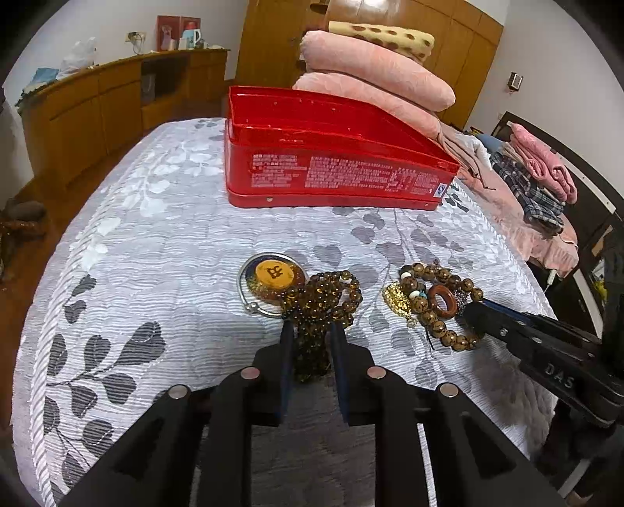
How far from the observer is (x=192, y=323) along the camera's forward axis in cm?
11.6

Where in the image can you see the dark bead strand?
(324, 300)

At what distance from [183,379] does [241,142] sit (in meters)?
0.148

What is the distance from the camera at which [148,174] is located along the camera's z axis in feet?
0.627

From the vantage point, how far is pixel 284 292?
135mm

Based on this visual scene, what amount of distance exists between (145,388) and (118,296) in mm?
60

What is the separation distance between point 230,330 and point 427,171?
0.226 meters

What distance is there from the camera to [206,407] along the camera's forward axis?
6.0 cm

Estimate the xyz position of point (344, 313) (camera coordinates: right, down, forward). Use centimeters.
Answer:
(1.8, 2.6, 13.0)

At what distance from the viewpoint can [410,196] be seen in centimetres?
23.2

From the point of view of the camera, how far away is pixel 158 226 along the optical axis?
153mm

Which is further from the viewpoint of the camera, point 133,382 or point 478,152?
point 478,152

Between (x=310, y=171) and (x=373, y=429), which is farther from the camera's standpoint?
(x=310, y=171)

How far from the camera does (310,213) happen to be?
20.1 centimetres

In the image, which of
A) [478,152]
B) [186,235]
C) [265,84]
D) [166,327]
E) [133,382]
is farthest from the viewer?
[265,84]

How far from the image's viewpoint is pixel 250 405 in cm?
6.2

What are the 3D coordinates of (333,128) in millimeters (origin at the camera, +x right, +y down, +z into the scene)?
(37, -239, 369)

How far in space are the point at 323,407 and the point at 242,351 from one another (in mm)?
49
